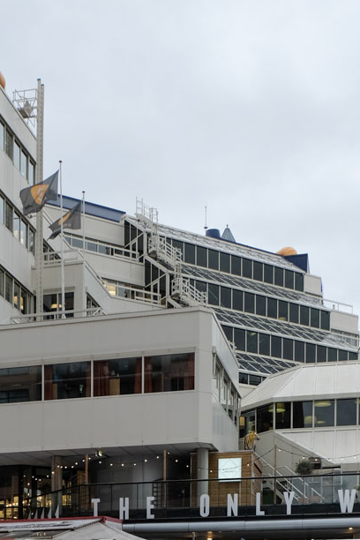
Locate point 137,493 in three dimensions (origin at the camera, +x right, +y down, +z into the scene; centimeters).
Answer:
(-149, 780, 3420)

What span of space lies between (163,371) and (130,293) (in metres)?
40.1

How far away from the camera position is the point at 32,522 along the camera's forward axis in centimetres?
2830

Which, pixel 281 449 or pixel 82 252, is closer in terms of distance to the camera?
pixel 281 449

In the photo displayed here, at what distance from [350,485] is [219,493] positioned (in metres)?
4.70

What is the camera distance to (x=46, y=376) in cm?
3680

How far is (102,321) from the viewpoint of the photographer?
121ft

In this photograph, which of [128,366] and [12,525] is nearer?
[12,525]

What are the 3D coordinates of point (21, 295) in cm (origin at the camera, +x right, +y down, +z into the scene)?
(-789, 125, 4899)

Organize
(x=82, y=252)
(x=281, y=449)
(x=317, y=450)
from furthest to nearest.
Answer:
(x=82, y=252) > (x=317, y=450) > (x=281, y=449)

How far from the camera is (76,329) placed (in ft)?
121

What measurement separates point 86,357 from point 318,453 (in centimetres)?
1841

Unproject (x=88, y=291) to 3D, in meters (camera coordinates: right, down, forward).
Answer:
(-4.86, 1.15, 52.52)

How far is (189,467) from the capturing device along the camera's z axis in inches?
1482

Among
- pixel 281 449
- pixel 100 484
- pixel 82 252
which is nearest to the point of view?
pixel 100 484

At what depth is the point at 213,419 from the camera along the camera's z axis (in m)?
36.1

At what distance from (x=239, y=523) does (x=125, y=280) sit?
45877 mm

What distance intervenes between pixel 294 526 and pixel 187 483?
405 centimetres

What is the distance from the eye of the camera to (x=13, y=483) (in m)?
39.7

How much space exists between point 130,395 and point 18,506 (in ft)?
25.1

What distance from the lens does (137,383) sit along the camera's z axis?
35.9 metres

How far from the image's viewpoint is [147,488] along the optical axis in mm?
34165
